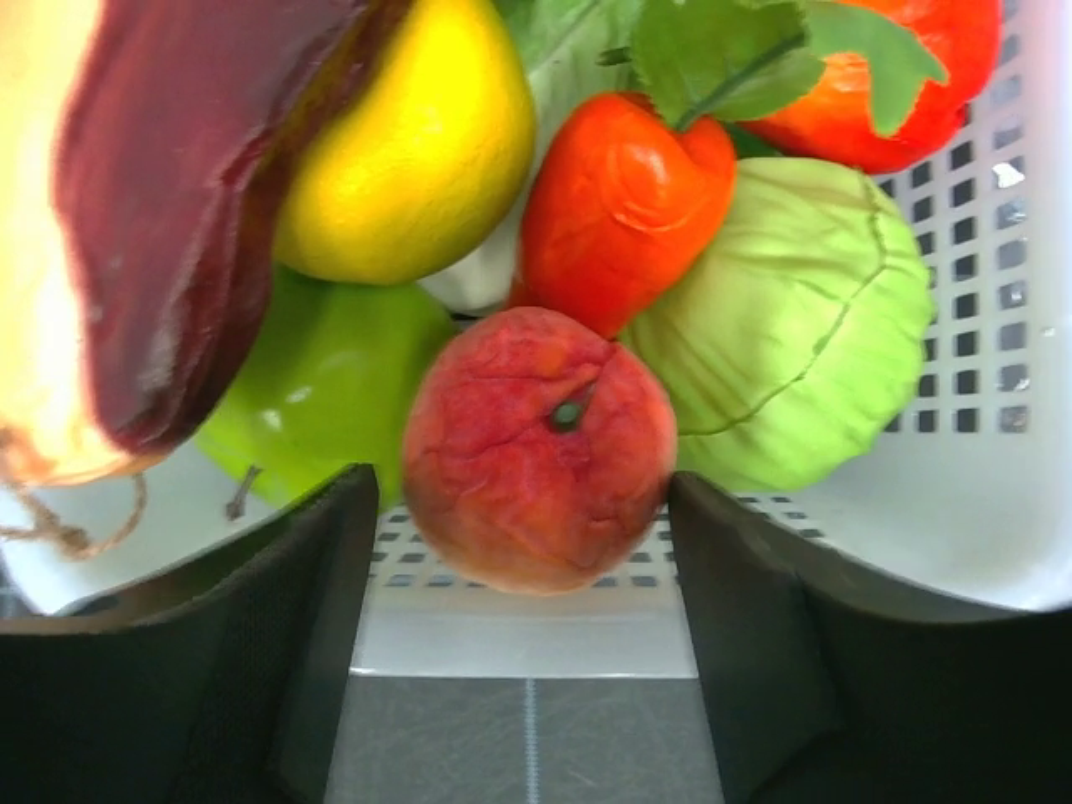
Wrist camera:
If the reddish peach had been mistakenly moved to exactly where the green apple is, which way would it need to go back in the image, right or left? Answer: right
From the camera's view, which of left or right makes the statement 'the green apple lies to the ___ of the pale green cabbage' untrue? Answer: right
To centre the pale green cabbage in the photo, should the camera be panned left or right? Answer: right
